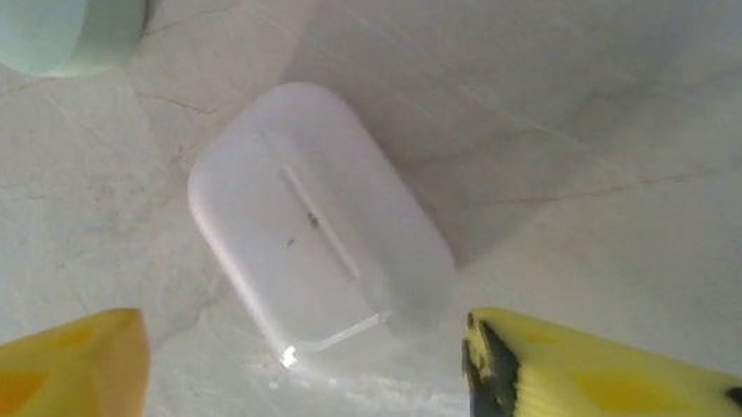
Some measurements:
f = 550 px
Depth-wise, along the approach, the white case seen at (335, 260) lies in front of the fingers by 1.6 cm.
